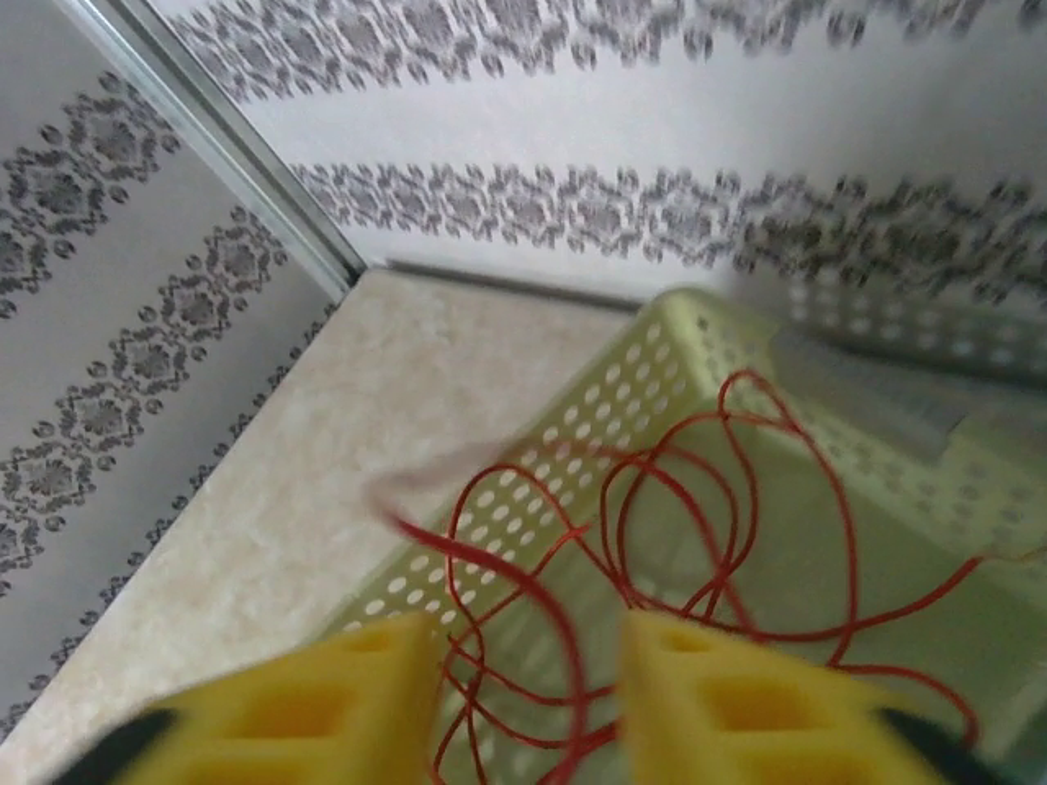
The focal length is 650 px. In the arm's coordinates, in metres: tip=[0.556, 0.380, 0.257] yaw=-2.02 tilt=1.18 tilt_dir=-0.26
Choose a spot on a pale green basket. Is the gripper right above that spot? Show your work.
Pale green basket: pixel (943, 491)
Where the gripper would land: below the image
Offset right in the image ≈ 0.100 m
Offset up in the image ≈ 0.103 m
Image right, in the arm's axes = (cos(yaw), sin(yaw)) = (cos(-2.02), sin(-2.02)) = (-0.434, -0.901)
Image up, in the arm's axes = (-sin(yaw), cos(yaw)) = (0.901, -0.434)
Move = offset right · image right + offset up · image up = 0.100 · (-0.434, -0.901) + 0.103 · (0.901, -0.434) = (0.049, -0.135) m
New position = tip + move = (0.556, 0.380) + (0.049, -0.135) = (0.605, 0.245) m
Length of the move = √(0.049² + (-0.135)²) = 0.144 m
Lined up (within 0.02 m)? 0.144 ≥ 0.02, so no
